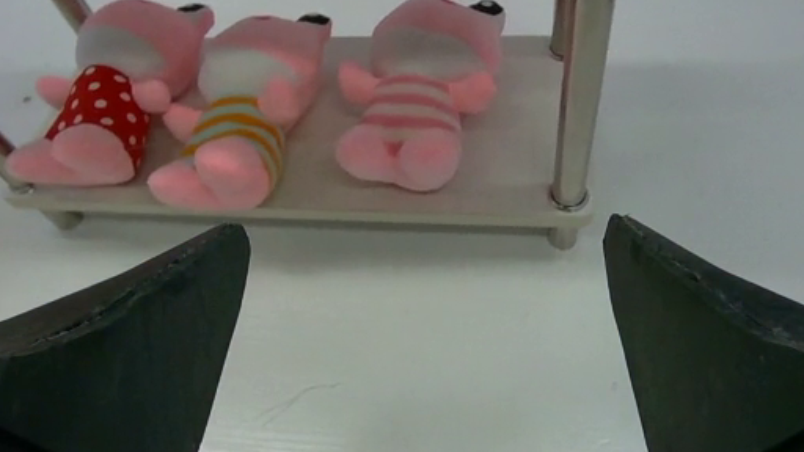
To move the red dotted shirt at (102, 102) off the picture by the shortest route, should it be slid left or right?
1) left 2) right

1

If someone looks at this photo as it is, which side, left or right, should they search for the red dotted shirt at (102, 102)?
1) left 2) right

1

